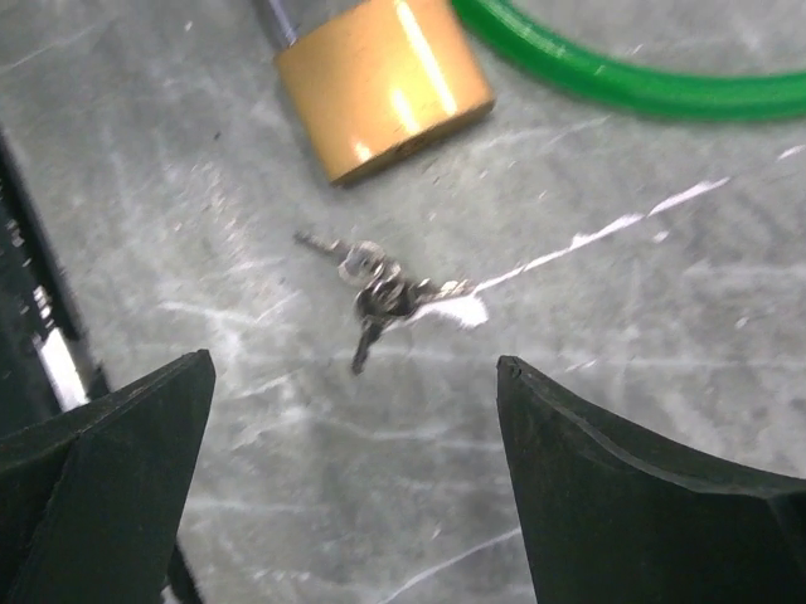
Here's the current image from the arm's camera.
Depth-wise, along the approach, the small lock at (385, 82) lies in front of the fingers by 73 mm.
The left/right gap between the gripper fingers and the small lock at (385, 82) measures 10 mm right.
